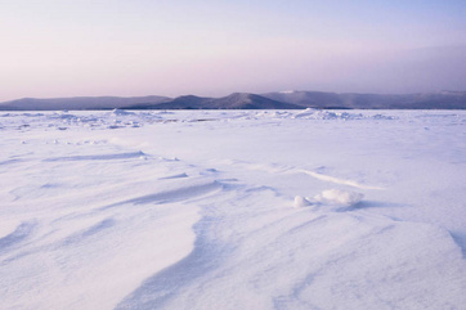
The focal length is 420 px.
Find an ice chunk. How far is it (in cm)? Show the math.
Pixel: (341, 197)
Edge pixels: (321, 194), (362, 197)
Span in the image = sqrt((362 - 321)**2 + (197 - 194)**2) = 41 px
Physical span ~ 35.0 cm
Distance from the camera = focal length * physical span / span in the image = 420 * 35.0 / 41 = 358.5 cm
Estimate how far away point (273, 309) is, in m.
2.08
